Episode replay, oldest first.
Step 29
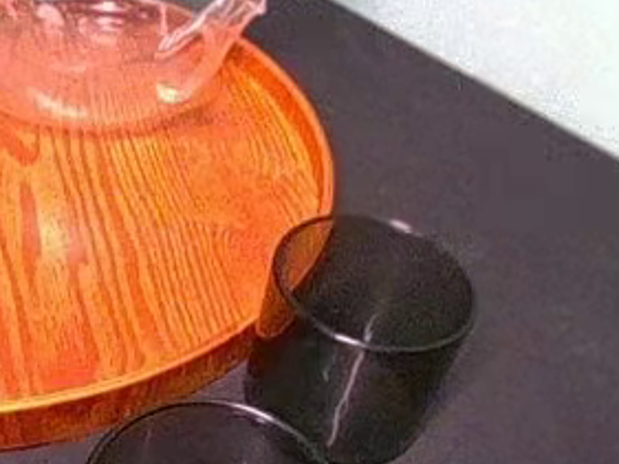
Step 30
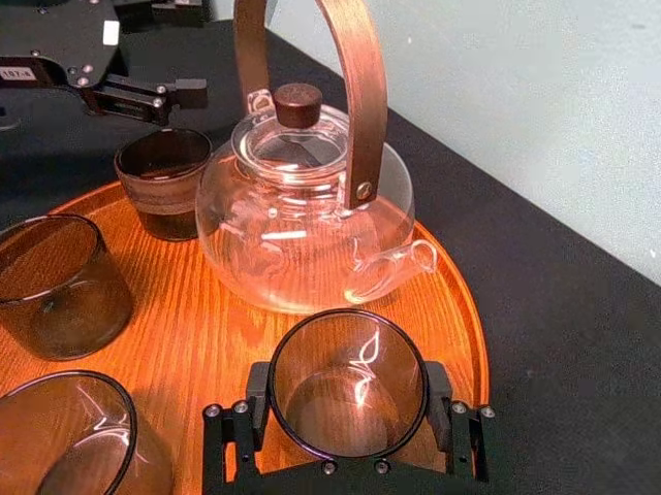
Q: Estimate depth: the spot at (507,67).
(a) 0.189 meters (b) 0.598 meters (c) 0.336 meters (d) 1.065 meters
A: c
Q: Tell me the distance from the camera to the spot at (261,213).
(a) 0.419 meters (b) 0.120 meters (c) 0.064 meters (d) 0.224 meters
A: d
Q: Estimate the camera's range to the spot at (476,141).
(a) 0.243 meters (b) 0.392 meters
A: b
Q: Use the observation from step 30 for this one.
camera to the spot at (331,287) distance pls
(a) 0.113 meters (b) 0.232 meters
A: b
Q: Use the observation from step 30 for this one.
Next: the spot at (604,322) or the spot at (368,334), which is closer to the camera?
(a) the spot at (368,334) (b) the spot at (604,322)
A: a
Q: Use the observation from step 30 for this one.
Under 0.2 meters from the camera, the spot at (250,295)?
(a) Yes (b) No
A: b
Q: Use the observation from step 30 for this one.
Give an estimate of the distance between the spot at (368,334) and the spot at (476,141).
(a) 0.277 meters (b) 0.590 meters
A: a
